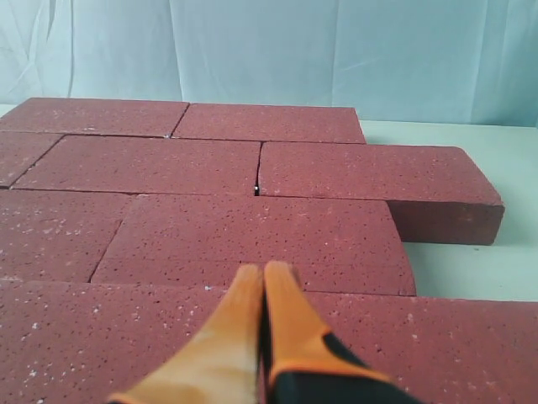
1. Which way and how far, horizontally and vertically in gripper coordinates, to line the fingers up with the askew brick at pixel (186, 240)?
Left by 64 millimetres and down by 90 millimetres.
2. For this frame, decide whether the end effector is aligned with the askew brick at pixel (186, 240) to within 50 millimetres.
No.
